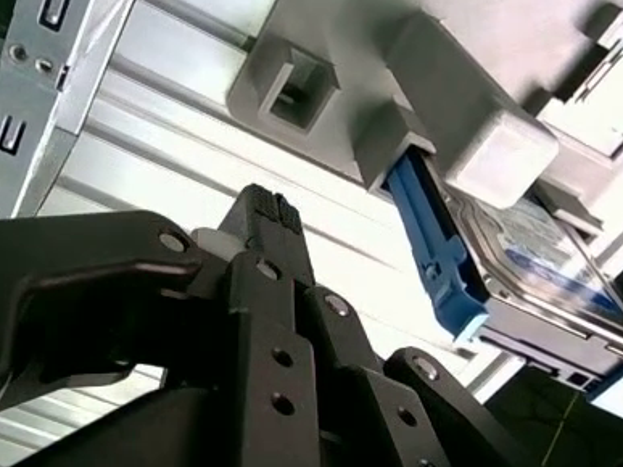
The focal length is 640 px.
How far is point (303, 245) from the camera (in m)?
0.146
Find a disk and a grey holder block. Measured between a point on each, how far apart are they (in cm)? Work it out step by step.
Disk: pixel (548, 289), depth ~ 24.7 cm
Grey holder block: pixel (435, 18), depth ~ 31.0 cm
Difference across the image ~ 13.3 cm
Depth difference = 31.0 - 24.7 = 6.3 cm
Straight-line distance = sqrt(difference across the image**2 + depth difference**2) = sqrt(13.3**2 + 6.3**2) = 14.7 cm
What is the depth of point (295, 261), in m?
0.137
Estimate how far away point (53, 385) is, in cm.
10.0
